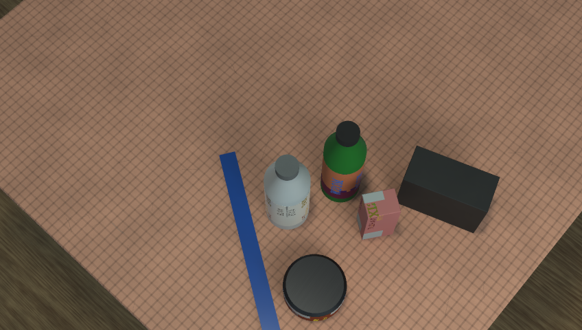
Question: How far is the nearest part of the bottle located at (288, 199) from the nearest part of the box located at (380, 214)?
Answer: 68 mm

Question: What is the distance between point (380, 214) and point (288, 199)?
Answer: 121 mm

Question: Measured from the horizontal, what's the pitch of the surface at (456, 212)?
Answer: 90°

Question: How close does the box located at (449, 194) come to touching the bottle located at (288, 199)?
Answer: 123 mm

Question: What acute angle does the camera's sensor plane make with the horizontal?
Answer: 23°

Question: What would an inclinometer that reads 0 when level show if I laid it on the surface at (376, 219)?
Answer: 89°

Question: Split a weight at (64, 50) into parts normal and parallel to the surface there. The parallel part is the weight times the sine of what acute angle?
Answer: 0°

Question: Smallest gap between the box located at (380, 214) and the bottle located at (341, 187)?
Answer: 28 mm

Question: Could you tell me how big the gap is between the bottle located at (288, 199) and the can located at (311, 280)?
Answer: 50 mm

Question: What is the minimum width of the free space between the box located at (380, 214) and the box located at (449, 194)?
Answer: 19 mm

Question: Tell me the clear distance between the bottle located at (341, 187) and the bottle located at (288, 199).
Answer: 26 mm

